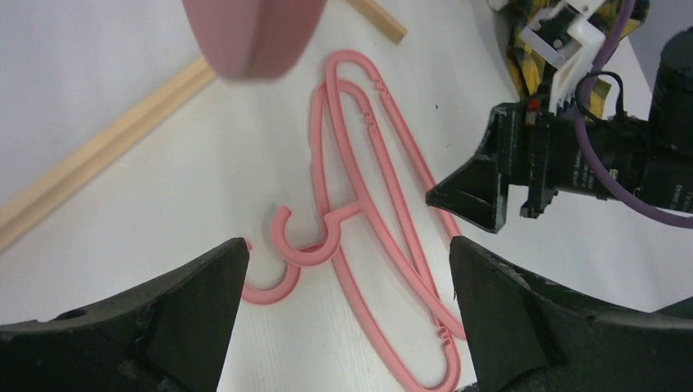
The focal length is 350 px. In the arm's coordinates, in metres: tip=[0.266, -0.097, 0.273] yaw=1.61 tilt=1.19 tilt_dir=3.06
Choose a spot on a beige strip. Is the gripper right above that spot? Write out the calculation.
Beige strip: pixel (37, 200)
Going straight down, the gripper lands at: (282, 280)
Gap right in the image ≈ -0.220 m
Gap up in the image ≈ 0.063 m
Image right, in the arm's axes = (cos(yaw), sin(yaw)) = (cos(1.61), sin(1.61)) = (-0.039, 0.999)
Image up, in the arm's axes = (-sin(yaw), cos(yaw)) = (-0.999, -0.039)
Move = gap right × image right + gap up × image up = -0.220 × (-0.039, 0.999) + 0.063 × (-0.999, -0.039) = (-0.054, -0.222) m
Goal = tip + move = (0.266, -0.097) + (-0.054, -0.222) = (0.212, -0.319) m
Length of the move = √((-0.054)² + (-0.222)²) = 0.228 m
Lined up (within 0.02 m)? 0.228 ≥ 0.02, so no
